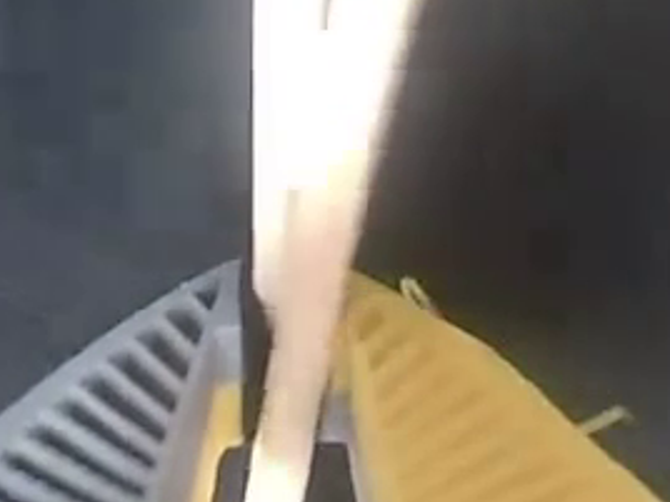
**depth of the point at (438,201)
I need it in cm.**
11.9

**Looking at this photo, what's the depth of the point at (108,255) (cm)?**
12.2

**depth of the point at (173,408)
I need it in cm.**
10.5

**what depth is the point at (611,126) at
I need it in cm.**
11.2

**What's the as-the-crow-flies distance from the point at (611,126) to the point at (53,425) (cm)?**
6.0

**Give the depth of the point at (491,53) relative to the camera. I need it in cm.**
10.7

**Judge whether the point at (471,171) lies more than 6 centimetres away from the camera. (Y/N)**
Y.

